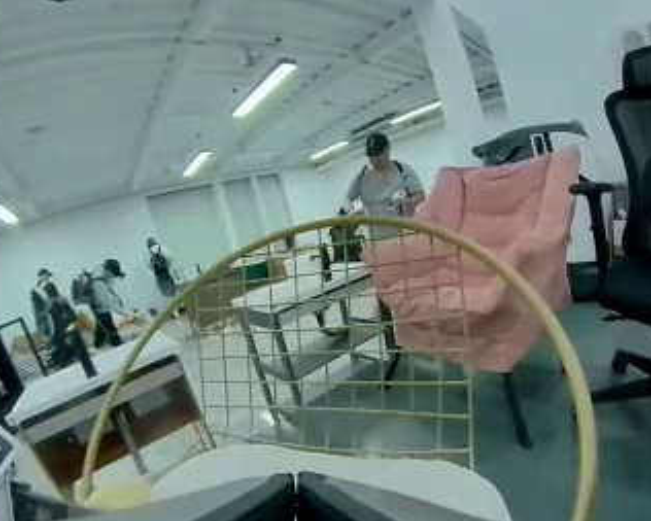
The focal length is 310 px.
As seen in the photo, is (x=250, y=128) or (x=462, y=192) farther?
(x=250, y=128)

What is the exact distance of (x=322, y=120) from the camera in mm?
5282

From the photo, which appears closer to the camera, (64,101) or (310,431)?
(310,431)

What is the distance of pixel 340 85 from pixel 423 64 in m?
1.218

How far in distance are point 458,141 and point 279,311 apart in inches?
84.36

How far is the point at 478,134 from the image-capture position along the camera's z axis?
2382 mm

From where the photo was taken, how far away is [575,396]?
0.607ft

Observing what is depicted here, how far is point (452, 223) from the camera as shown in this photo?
132.4cm

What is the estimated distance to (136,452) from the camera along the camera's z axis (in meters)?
0.901

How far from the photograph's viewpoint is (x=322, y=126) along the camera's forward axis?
5417mm

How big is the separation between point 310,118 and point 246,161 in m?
1.297

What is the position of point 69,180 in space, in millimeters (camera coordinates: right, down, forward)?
(-3881, -1403, 3937)

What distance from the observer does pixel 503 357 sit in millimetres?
814

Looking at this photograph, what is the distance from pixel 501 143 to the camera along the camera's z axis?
1.802 metres

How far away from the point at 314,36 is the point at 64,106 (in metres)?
2.564

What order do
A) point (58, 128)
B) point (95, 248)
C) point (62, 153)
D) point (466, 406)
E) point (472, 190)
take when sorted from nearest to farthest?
point (466, 406) < point (472, 190) < point (58, 128) < point (62, 153) < point (95, 248)

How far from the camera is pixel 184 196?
497.9 centimetres

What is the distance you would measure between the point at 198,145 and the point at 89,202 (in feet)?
6.638

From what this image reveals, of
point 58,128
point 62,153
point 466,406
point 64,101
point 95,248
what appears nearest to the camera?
point 466,406

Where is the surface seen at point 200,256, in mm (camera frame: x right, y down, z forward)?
(-2118, -112, 5090)

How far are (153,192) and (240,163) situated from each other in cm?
153.4

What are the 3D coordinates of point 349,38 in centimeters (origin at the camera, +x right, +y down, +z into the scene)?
(28.8, -245.7, 317.2)
